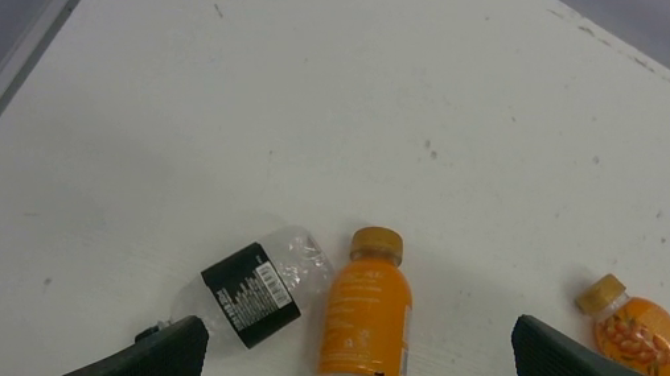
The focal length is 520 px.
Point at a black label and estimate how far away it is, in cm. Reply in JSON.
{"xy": [247, 288], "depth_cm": 32.8}
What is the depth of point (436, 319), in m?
0.427
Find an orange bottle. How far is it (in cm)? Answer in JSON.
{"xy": [634, 331], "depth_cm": 42.4}
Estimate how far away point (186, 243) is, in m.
0.379
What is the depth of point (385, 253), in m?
0.384
